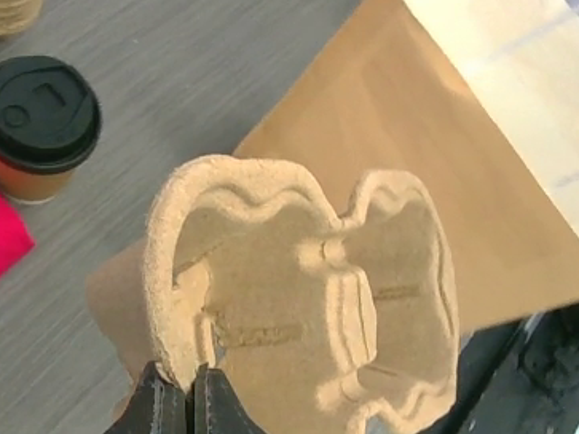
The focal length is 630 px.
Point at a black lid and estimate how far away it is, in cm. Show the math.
Pixel: (34, 106)
Endpoints: (20, 163), (56, 59)
Size in the image = √((56 - 20)² + (163 - 59)²) = 110 px
Physical size ≈ 7.9 cm
Distance = focal length · physical size / size in the image = 630 · 7.9 / 110 = 45.2 cm
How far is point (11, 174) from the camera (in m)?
0.45
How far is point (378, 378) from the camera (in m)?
0.26
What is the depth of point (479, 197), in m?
0.36
